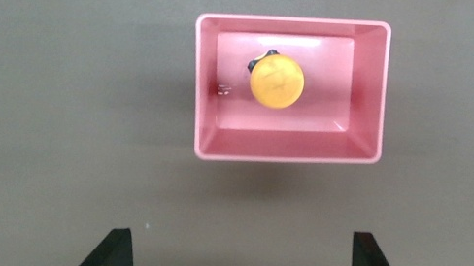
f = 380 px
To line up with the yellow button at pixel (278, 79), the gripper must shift right.
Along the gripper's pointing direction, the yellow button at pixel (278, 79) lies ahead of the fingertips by 113 mm.
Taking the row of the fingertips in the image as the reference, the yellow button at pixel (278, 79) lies above it.
